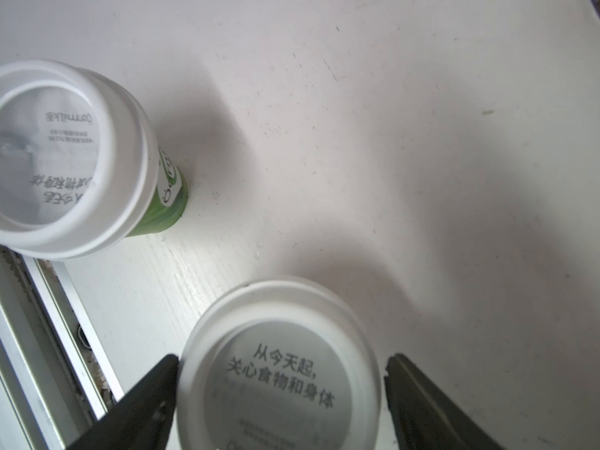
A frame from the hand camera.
* **distant one of the spot at (223, 45), the spot at (161, 387):** the spot at (223, 45)
* **distant one of the spot at (98, 99), the spot at (418, 31):** the spot at (418, 31)
* **camera depth of the spot at (415, 186):** 16.6cm
* **point-to-point distance the spot at (418, 31)–the spot at (494, 365):** 20.3cm
* **distance the spot at (161, 387) to the spot at (207, 205):** 9.9cm
* **range to the spot at (494, 365):** 16.2cm
* **distance the spot at (415, 186) to the spot at (223, 45):** 15.2cm
* **the spot at (207, 205) observed depth:** 15.6cm
